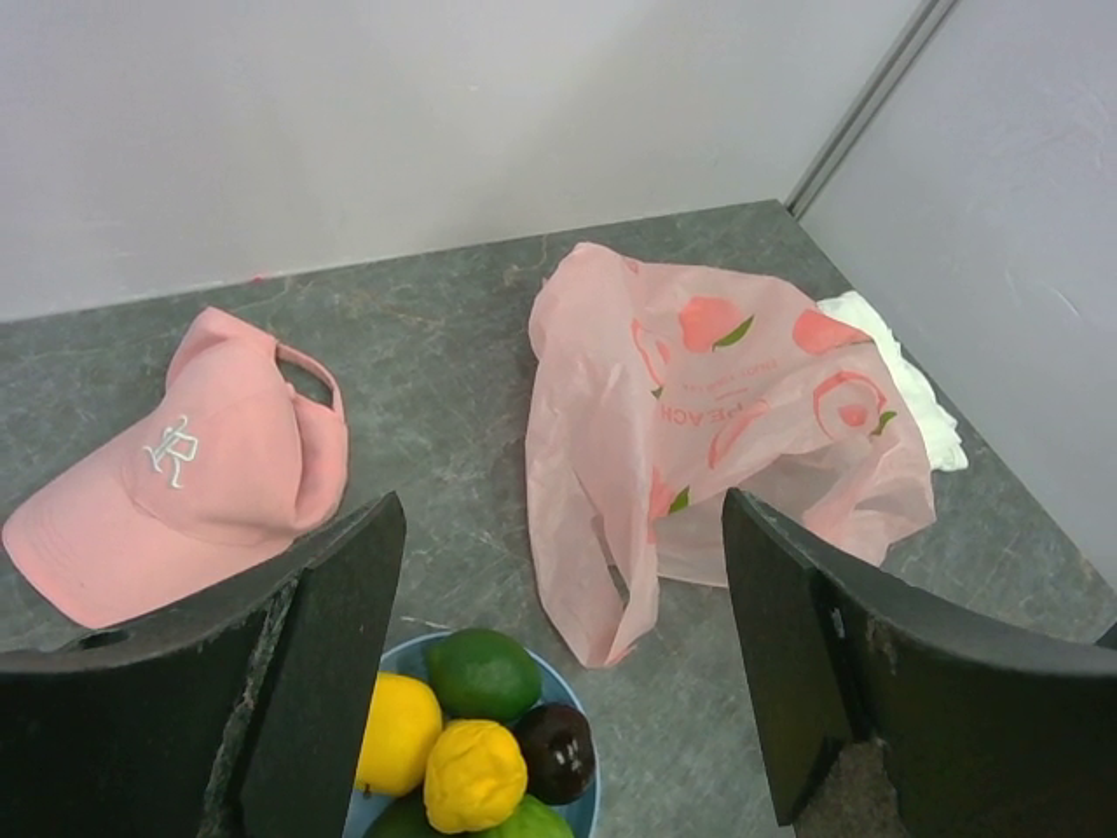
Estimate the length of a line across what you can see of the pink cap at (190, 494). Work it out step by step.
Real size ≈ 27.9 cm
Edge pixels: (73, 620), (317, 361)
Apparent size = √((317 − 73)² + (620 − 361)²) = 356 px
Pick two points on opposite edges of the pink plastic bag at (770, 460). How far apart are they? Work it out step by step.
Real size ≈ 32.1 cm
Edge pixels: (525, 453), (930, 465)
Apparent size = √((930 − 525)² + (465 − 453)²) = 405 px
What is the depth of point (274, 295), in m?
0.673
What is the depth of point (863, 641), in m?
0.078
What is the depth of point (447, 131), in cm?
64.9
